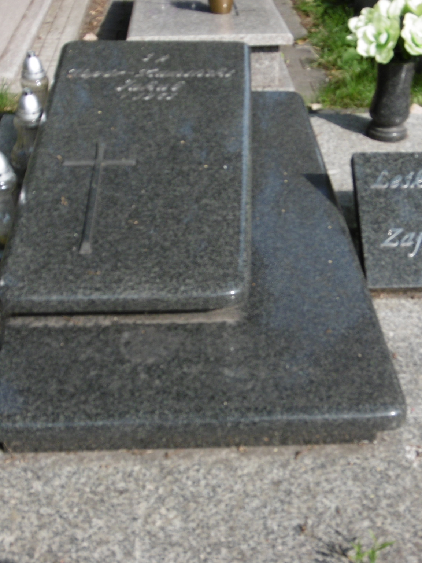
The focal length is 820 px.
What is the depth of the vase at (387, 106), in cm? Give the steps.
Opposite edges: (394, 61), (384, 141)
Actual size ≈ 29.6 cm
Size in pixels = √((394 − 384)² + (141 − 61)²) = 81 px
Distance = focal length × actual size ÷ size in pixels = 820 × 29.6 ÷ 81 = 299.7 cm
